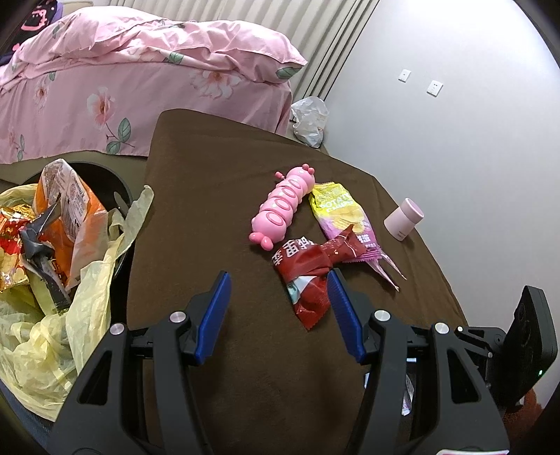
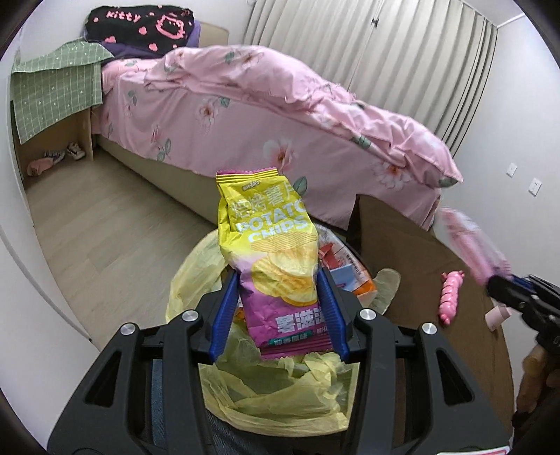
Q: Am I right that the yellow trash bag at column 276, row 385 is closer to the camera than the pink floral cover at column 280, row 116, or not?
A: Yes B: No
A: A
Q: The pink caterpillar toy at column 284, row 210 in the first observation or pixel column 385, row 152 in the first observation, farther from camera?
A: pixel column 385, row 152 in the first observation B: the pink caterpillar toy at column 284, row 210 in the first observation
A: A
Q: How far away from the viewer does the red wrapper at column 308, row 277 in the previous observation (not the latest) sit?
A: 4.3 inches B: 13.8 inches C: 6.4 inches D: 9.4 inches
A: C
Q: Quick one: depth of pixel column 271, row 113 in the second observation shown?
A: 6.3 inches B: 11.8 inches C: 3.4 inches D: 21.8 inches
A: D
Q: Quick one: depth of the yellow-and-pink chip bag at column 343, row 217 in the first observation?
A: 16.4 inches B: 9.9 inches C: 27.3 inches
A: B
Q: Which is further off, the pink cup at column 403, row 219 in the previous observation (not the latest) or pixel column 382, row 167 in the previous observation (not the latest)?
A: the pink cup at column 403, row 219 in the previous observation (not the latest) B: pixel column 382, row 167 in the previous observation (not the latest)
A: B
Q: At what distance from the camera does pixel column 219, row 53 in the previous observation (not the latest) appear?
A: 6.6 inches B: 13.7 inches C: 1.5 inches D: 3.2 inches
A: B
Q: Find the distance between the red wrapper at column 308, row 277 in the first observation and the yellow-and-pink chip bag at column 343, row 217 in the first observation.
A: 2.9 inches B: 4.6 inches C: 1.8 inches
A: B
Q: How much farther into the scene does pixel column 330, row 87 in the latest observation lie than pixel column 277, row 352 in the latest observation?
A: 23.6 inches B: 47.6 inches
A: A
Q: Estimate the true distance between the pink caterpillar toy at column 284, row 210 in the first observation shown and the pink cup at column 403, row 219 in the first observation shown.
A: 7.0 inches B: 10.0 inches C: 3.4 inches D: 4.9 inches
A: B
